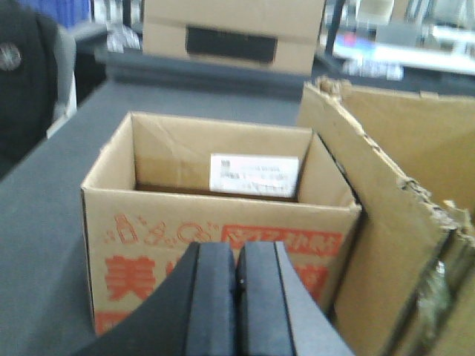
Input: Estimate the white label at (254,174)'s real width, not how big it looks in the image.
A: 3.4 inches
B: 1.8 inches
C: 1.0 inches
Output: B
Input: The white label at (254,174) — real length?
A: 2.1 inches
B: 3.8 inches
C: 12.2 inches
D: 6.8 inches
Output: B
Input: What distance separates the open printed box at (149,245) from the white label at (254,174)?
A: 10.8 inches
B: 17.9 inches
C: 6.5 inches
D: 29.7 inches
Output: C
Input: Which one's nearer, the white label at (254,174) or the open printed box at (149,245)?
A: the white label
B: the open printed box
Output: B
